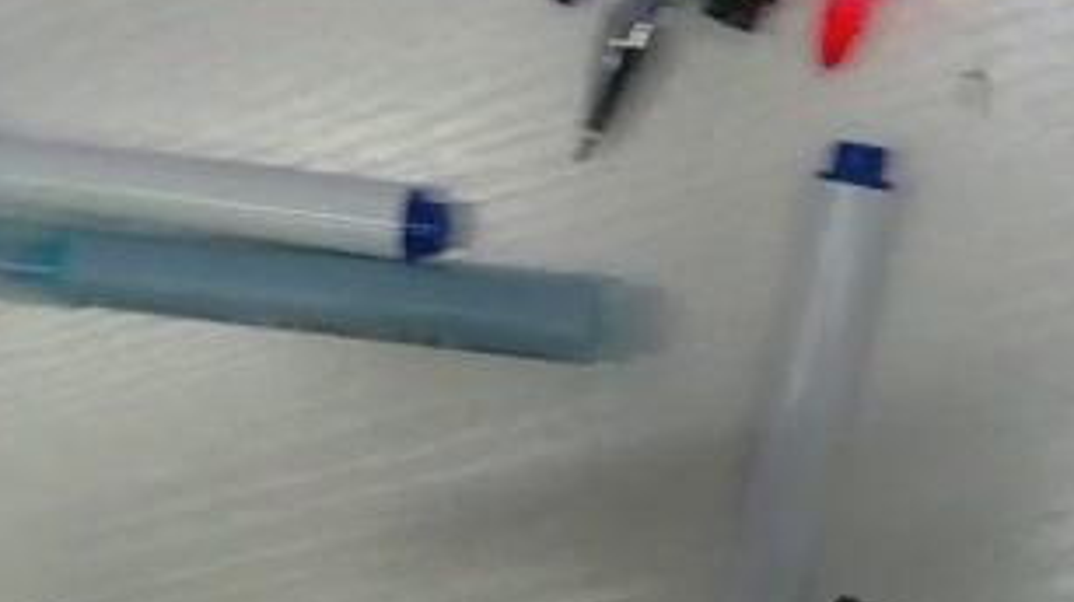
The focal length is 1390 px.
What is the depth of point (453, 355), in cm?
19.5
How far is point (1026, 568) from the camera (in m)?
0.183
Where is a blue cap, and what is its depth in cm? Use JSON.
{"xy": [858, 166], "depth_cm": 17.4}
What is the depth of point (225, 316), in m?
0.193
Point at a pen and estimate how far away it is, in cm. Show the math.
Location: (795, 470)
Edges: (755, 454), (847, 474)
Apparent span = √((847 - 755)² + (474 - 454)²) = 94 px
Physical span ≈ 1.3 cm
Depth = focal length · physical span / apparent span = 1390 · 1.3 / 94 = 19.2 cm
